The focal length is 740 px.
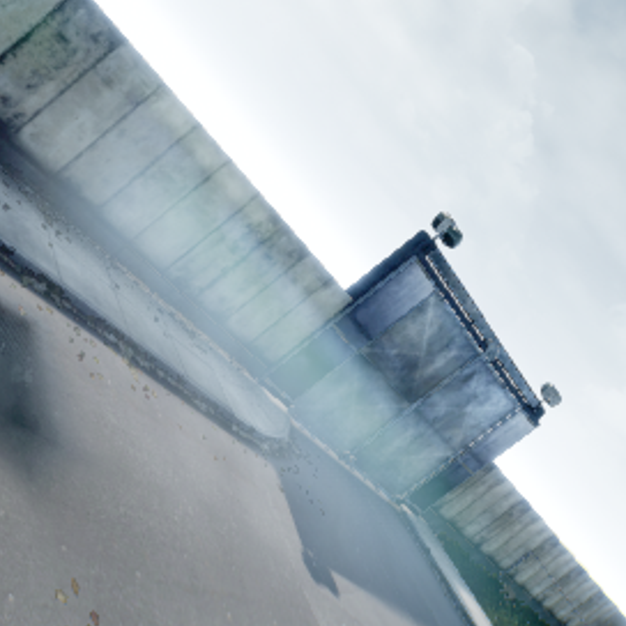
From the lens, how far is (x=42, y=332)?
1095 cm

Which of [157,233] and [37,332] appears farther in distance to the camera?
[157,233]

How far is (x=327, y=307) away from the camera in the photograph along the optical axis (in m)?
20.0

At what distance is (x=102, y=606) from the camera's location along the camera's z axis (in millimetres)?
8030

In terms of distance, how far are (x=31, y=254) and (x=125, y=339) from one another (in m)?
2.56

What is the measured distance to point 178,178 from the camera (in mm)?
15414

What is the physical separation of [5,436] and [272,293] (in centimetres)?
1086

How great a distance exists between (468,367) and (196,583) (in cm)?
1573

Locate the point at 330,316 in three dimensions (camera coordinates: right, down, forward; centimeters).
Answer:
(38, -3, 2023)

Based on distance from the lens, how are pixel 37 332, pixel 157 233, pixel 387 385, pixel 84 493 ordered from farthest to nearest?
pixel 387 385 > pixel 157 233 > pixel 37 332 > pixel 84 493

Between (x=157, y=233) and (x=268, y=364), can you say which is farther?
(x=268, y=364)

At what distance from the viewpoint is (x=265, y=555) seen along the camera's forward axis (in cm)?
1319

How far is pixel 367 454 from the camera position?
82.7 ft

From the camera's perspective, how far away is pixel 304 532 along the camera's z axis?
1604cm

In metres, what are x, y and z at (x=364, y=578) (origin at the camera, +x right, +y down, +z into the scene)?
(1.07, 5.89, 17.76)

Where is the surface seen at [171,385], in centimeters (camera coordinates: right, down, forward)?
(-286, 135, 1463)

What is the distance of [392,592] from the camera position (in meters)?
19.1

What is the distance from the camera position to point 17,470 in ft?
26.8

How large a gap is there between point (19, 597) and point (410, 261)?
14.6 m

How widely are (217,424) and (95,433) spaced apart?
534cm

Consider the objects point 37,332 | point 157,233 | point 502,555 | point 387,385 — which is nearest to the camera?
point 37,332

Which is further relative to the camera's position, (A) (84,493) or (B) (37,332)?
(B) (37,332)

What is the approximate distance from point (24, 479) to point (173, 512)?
326 centimetres
